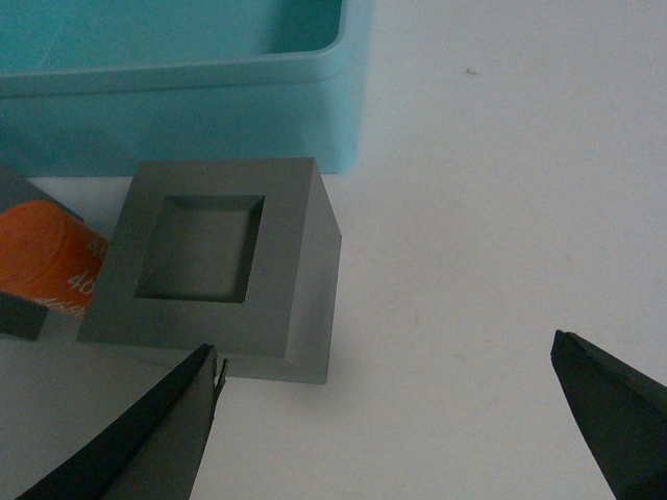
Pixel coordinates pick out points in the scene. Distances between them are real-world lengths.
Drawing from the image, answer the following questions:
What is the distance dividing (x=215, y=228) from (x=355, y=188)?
11.4 centimetres

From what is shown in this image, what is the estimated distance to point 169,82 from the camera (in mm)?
205

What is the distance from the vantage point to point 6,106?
0.235 meters

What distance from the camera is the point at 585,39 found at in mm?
299

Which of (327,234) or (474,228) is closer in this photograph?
(327,234)

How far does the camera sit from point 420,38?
0.326 metres

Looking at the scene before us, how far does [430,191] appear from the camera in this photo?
10.48 inches

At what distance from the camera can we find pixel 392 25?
13.30 inches

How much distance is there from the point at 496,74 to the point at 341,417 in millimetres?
257

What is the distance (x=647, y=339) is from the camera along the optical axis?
0.688 feet

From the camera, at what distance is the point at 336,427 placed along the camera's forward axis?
21.7cm

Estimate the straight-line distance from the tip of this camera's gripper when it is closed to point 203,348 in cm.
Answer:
3.8

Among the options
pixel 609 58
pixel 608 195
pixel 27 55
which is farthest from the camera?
pixel 27 55

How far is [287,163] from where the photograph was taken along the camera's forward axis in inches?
7.45

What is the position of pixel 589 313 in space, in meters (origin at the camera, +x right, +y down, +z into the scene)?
(0.136, 0.031, 0.220)

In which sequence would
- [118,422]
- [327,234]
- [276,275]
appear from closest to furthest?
[118,422], [276,275], [327,234]

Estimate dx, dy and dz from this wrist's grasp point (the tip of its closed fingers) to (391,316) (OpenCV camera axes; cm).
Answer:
(2.4, 1.2, 13.6)

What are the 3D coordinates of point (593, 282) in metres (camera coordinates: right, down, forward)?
(0.142, 0.015, 0.226)

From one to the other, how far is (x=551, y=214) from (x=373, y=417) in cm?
15.8

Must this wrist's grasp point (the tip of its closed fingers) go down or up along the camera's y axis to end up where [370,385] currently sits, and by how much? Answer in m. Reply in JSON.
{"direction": "down", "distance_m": 0.048}

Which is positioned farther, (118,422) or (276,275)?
(276,275)

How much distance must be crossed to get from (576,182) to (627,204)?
0.030 metres

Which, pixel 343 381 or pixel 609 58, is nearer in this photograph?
pixel 343 381

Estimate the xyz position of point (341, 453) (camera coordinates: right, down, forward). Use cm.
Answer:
(0.3, 10.2, 21.1)

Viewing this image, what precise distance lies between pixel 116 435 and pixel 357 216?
8.33 inches

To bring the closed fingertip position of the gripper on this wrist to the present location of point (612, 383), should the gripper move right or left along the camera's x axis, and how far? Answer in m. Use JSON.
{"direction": "right", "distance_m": 0.047}

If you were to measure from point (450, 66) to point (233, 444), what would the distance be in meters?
0.294
